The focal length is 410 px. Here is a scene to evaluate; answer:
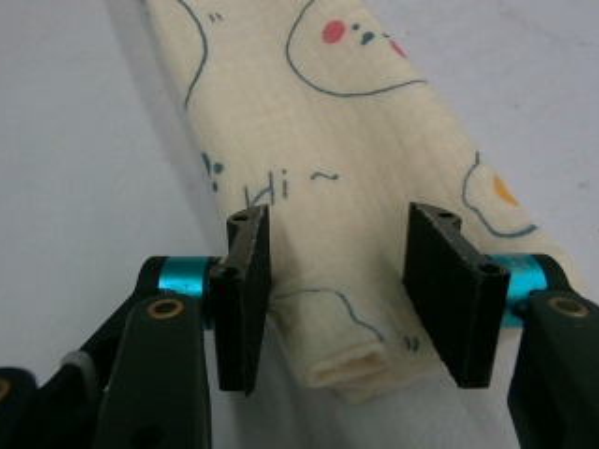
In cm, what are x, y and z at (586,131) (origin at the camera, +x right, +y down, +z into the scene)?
(9.3, -3.0, 13.1)

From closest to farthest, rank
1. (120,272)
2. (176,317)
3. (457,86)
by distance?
(176,317)
(120,272)
(457,86)

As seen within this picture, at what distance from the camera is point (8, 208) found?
126 millimetres

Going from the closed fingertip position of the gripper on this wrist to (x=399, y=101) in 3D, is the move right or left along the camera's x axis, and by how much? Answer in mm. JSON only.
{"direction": "right", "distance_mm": 21}

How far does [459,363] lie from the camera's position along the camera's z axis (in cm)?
7.1

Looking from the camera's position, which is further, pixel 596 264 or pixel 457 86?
pixel 457 86

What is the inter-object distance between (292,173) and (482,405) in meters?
0.074

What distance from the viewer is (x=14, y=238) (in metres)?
0.121

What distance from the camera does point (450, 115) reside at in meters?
0.113

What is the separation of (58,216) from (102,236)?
17mm

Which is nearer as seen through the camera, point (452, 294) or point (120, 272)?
point (452, 294)

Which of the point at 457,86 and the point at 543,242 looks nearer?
the point at 543,242

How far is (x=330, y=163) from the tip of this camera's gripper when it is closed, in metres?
0.024

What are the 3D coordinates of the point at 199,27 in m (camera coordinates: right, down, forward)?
(-0.038, -0.074, 0.152)

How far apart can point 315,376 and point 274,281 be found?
0.078ft

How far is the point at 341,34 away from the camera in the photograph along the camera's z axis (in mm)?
141

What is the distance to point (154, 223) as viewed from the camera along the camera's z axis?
0.121 m

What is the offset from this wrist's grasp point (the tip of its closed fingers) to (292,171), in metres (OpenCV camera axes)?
(-0.010, -0.021, 0.002)

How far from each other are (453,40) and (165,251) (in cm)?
12.9

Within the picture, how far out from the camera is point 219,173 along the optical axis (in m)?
0.115

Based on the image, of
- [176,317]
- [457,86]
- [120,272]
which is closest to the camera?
[176,317]

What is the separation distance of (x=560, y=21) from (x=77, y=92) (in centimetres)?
18.5

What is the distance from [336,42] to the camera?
141mm

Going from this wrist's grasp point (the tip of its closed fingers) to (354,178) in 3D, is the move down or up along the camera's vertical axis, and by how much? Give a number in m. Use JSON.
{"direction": "up", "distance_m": 0.019}

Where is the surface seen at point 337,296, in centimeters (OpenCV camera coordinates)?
(0.9, 1.6, 9.1)

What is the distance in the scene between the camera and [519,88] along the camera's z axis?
0.140 metres

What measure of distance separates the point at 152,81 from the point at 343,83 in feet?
0.233
